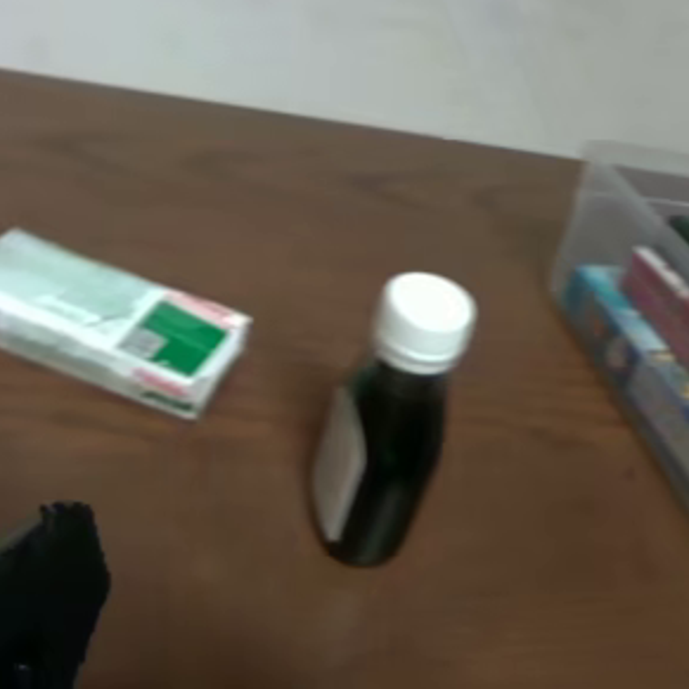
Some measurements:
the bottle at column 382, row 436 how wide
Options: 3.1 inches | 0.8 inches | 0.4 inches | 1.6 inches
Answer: 1.6 inches
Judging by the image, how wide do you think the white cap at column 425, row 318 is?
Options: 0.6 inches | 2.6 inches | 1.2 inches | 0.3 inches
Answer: 1.2 inches
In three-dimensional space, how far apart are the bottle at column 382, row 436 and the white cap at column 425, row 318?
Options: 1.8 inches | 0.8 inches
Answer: 1.8 inches
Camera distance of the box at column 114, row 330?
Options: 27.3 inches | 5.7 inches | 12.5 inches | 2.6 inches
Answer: 12.5 inches
